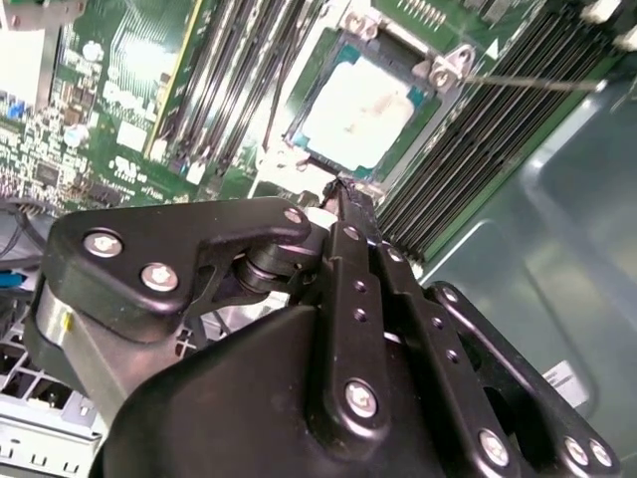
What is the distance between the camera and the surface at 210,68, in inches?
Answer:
7
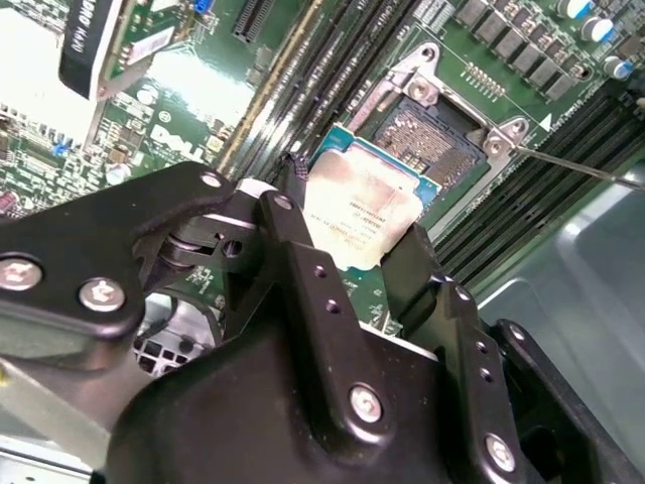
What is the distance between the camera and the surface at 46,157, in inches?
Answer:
8
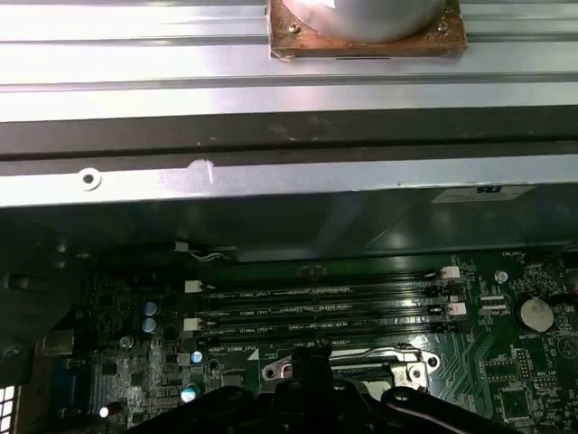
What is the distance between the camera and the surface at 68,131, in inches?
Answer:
3
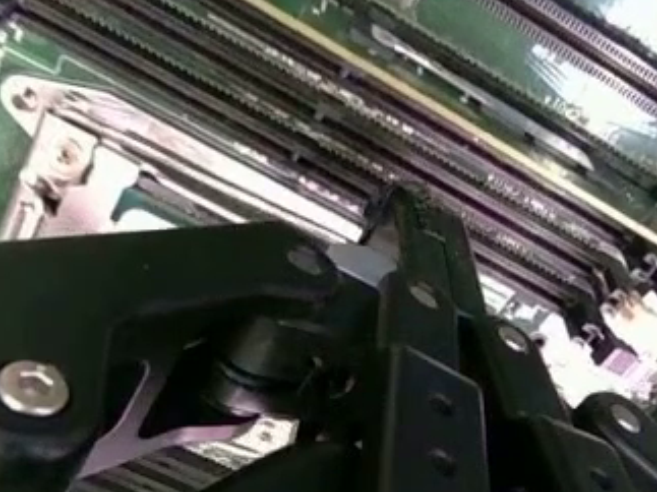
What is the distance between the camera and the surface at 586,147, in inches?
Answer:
6
